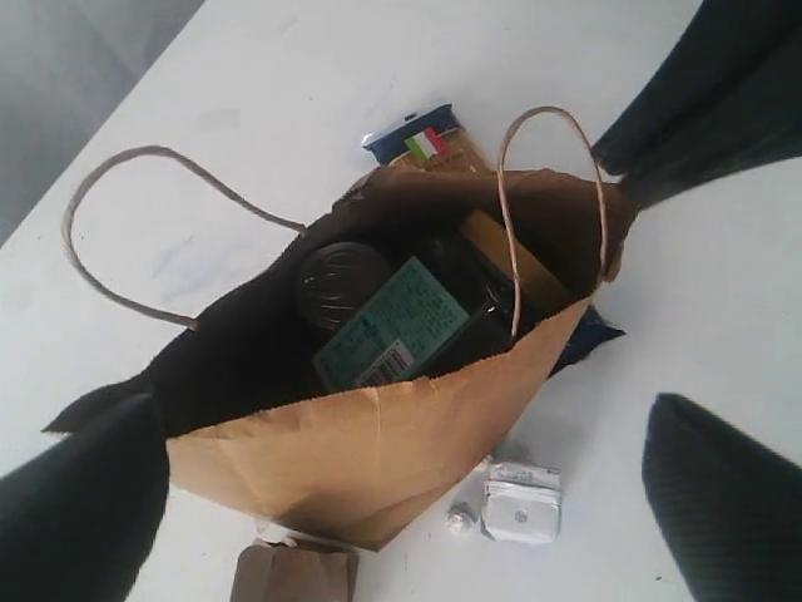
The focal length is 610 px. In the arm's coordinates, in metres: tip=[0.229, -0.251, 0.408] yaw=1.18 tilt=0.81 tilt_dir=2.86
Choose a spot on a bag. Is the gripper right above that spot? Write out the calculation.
Bag: pixel (343, 467)
Where the gripper would land: (459, 533)
Error right in the picture ≈ -0.055 m
Error up in the picture ≈ 0.024 m
Picture right, in the arm's axes = (cos(yaw), sin(yaw)) = (cos(1.18), sin(1.18)) = (0.381, 0.925)
Picture up, in the arm's axes = (-sin(yaw), cos(yaw)) = (-0.925, 0.381)
Move = error right * picture right + error up * picture up = -0.055 * (0.381, 0.925) + 0.024 * (-0.925, 0.381) = (-0.043, -0.042) m
New position = tip + move = (0.229, -0.251) + (-0.043, -0.042) = (0.186, -0.293) m
Length of the move = sqrt((-0.043)^2 + (-0.042)^2) = 0.060 m
Lined up (within 0.02 m)? 0.060 >= 0.02, so no
